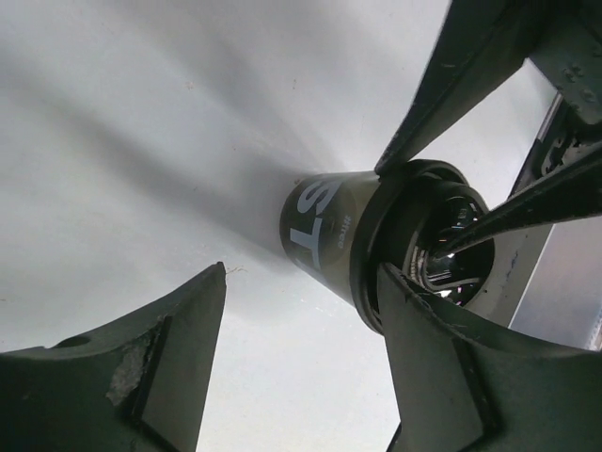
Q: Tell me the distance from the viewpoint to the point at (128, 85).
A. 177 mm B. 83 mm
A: A
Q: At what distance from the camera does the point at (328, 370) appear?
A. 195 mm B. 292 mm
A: B
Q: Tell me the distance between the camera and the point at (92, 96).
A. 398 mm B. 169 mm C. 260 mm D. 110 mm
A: B
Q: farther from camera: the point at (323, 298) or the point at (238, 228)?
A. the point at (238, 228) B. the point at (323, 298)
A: B
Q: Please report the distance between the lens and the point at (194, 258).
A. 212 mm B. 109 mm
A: A
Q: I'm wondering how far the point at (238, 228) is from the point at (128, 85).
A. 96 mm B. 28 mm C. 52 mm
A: A
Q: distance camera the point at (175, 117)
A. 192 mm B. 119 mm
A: A
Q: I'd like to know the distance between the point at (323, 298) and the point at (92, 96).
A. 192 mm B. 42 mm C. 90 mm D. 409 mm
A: A
